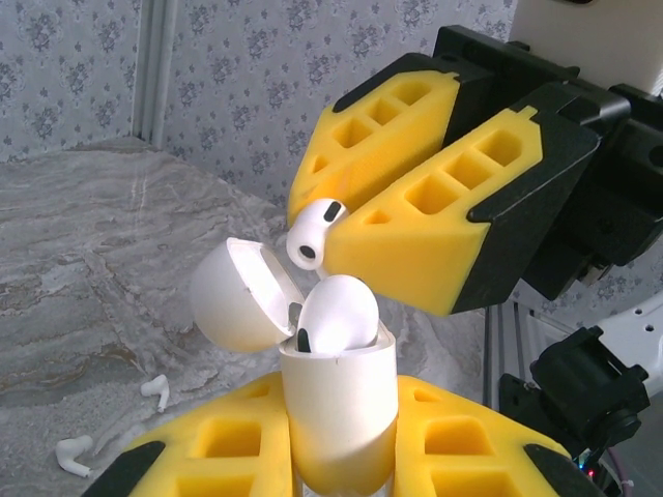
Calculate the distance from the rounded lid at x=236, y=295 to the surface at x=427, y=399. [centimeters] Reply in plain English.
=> A string stretched from the rounded lid at x=236, y=295 to the surface at x=427, y=399 would measure 4.3 cm.
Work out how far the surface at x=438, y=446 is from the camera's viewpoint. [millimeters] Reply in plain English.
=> The surface at x=438, y=446 has a depth from the camera of 68 mm.
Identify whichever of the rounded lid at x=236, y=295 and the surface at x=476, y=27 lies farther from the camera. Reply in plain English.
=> Of the rounded lid at x=236, y=295 and the surface at x=476, y=27, the one farther from the camera is the surface at x=476, y=27.
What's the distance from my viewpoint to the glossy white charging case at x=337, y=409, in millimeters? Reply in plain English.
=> The glossy white charging case at x=337, y=409 is at a depth of 66 mm.
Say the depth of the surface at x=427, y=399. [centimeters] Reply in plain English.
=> The camera is separated from the surface at x=427, y=399 by 8.1 cm.
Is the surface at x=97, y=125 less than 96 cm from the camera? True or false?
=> True
